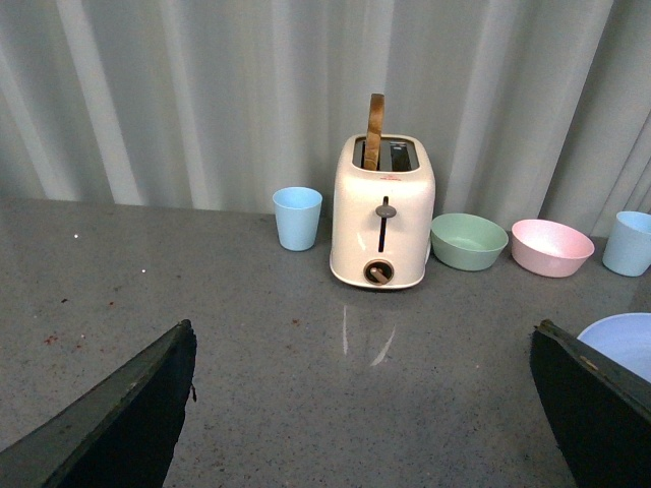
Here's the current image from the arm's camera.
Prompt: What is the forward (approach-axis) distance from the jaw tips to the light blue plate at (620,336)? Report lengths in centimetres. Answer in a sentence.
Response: Along the gripper's pointing direction, the light blue plate at (620,336) lies ahead of the fingertips by 23.7 cm.

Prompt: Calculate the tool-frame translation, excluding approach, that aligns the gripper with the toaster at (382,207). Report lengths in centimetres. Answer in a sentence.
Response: The in-plane displacement from the gripper axis to the toaster at (382,207) amounts to 6.0 cm to the right and 12.7 cm down.

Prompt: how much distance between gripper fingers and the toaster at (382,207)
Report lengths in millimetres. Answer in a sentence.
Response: The gap between the jaw tips and the toaster at (382,207) is about 387 mm.

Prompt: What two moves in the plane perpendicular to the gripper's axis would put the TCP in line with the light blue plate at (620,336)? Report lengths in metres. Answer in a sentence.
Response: The sideways and vertical offset from the gripper's axis to the light blue plate at (620,336) is 0.297 m to the right and 0.216 m down.

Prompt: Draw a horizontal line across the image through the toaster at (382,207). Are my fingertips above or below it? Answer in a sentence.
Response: In the image, the fingertips are below the toaster at (382,207).

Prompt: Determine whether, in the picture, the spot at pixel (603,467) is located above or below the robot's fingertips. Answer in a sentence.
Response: In the picture, the spot at pixel (603,467) is below the robot's fingertips.

